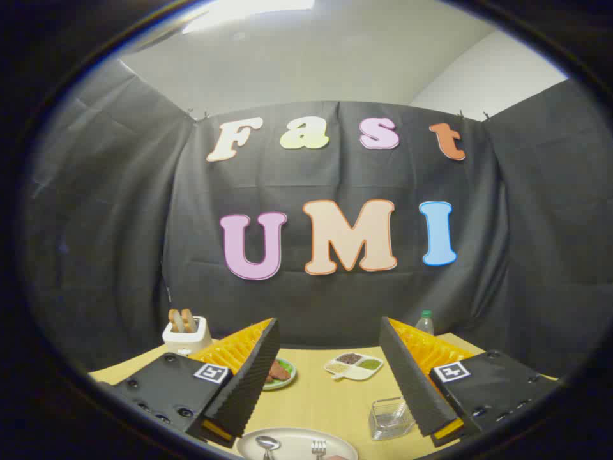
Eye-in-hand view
(1) From the camera, how far is the spot at (x=338, y=91)? Tell me briefly.
Solution: 1447 mm, roughly.
(2) Need depth of the spot at (x=410, y=219) from the camera. Tell me briefly.
Solution: Close to 720 mm.
(3) How far away does the spot at (x=316, y=199) sit from the point where this was shot? Tell me briefly.
Solution: Roughly 777 mm from the viewpoint.
(4) does the spot at (x=271, y=162) exceed 1000 mm in distance from the camera
Reply YES or NO.
Solution: NO
(5) Tell me the distance between the spot at (x=316, y=199) and the spot at (x=489, y=122). Tell me briefly.
Solution: Around 1118 mm, point to point.
(6) camera distance: the spot at (x=195, y=342) less than the spot at (x=489, y=122)? Reply YES or NO.
Solution: YES
(7) Tell me the distance from the camera to the spot at (x=177, y=206). Tell me briefly.
Solution: Its depth is about 856 mm.
